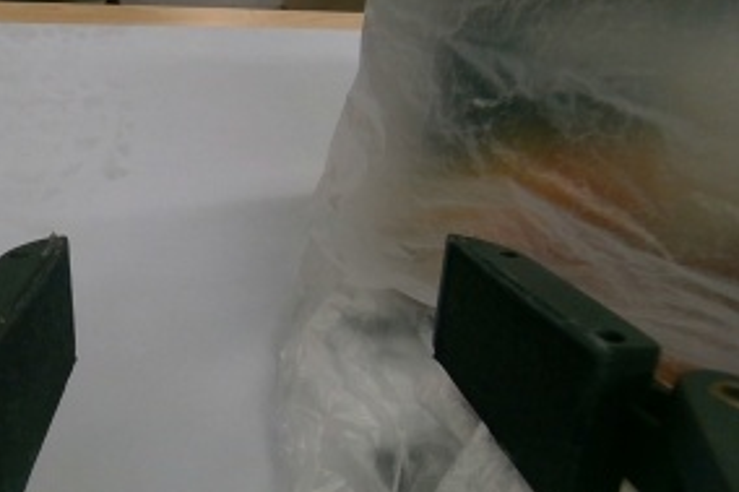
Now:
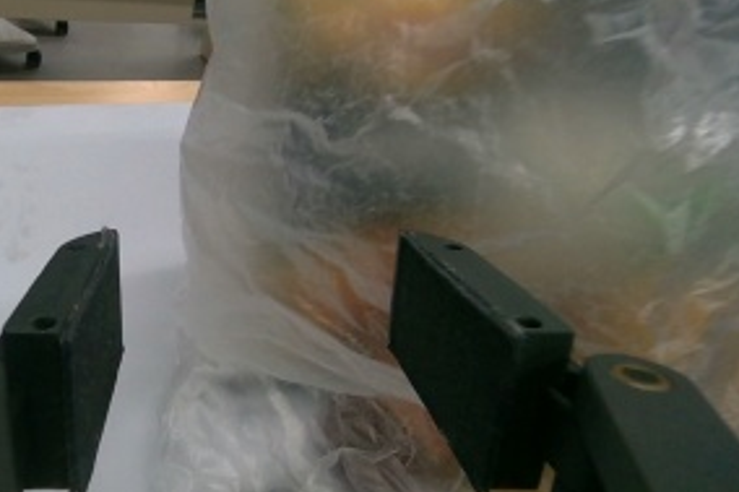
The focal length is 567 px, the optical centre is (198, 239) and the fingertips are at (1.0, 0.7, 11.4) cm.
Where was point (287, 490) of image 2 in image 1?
[441, 447]
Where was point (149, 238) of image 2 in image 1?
[254, 164]
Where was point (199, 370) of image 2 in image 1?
[331, 301]
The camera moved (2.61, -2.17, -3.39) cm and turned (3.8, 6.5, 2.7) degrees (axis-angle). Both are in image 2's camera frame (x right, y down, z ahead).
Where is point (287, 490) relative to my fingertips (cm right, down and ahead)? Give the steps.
Match in image 1: (441, 447)
Lens distortion: small
With the camera's turn undone = (441, 447) rotated by (-3.8, -6.5, -2.7) degrees = (383, 471)
Parallax in x = 383 − 287 = 96 px
Pixels from centre = 383 − 198 = 185 px
Depth = (focal length × move right − pixels from centre × move ahead) ÷ parallax = (567 × 2.61 − 185 × (-3.39)) ÷ 96 = (1479.87 − (-627.15)) ÷ 96 = 2107.02 ÷ 96 = 21.9 cm
Right of the camera = (x − centre x) × depth ÷ focal length = (287 − 198) × 21.9 ÷ 567 = 3.4 cm
Down from the camera = (y − centre y) × depth ÷ focal length = (490 − 239) × 21.9 ÷ 567 = 9.7 cm
Offset = (right, down, depth) − fingertips = (3.4, 9.7, 21.9) − (1.0, 0.7, 11.4) = (2.4, 9.0, 10.5) cm
Between the fingers? no
